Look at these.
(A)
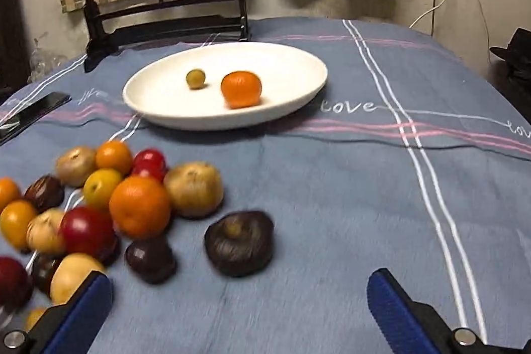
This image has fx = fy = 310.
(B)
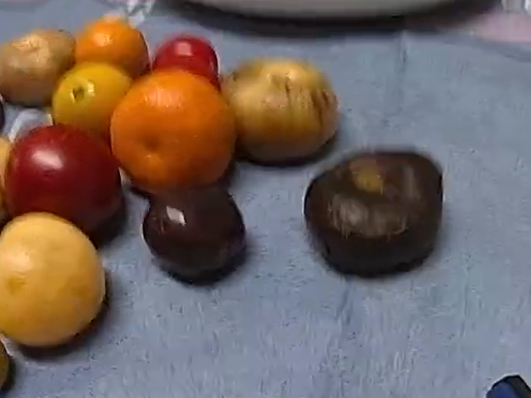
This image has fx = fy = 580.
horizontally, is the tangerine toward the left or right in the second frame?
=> left
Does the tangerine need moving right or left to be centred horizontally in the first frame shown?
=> right
